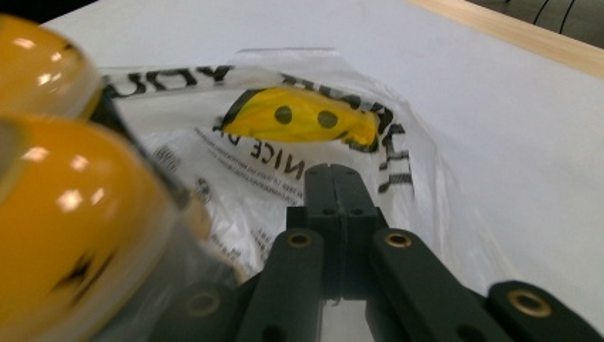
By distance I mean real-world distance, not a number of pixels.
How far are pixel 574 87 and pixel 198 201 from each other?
28.1 cm

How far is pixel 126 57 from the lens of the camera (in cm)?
32.2

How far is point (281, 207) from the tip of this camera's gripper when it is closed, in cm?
8.4

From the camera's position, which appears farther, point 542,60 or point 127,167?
point 542,60

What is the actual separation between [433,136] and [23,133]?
0.708ft

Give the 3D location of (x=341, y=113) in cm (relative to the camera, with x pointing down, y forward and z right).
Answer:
(-3.6, 19.3, 2.5)

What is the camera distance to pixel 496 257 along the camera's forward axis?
0.17m

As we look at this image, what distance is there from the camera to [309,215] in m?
0.08

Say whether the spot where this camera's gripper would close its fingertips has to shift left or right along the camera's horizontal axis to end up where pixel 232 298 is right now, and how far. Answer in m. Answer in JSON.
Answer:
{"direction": "left", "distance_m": 0.021}

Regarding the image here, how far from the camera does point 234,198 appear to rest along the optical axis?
20.2 centimetres

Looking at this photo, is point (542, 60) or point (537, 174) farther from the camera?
point (542, 60)

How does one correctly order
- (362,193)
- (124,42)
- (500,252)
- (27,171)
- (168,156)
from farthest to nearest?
(124,42) > (168,156) > (500,252) > (362,193) > (27,171)

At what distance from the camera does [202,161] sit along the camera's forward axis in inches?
8.83

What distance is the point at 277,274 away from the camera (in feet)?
0.20

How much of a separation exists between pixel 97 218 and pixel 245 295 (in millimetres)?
33

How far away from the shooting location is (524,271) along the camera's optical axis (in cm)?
16.2

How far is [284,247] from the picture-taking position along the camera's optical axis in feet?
0.23

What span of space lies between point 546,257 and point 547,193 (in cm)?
4.2

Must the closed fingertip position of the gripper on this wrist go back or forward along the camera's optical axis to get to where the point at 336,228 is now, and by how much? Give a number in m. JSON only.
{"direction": "back", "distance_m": 0.033}

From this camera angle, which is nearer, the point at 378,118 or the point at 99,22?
the point at 378,118

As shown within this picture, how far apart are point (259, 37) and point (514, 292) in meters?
0.31

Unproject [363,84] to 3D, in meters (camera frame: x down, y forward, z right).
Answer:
(-0.071, 0.256, 0.052)

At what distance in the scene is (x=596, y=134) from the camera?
202mm

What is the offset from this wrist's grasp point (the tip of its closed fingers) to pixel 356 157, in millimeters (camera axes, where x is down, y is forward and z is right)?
(-15, 91, 28)

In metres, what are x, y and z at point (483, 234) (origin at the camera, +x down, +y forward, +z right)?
(0.036, 0.175, 0.104)

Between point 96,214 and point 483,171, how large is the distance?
209 millimetres

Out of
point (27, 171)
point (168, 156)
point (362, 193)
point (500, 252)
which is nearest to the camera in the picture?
point (27, 171)
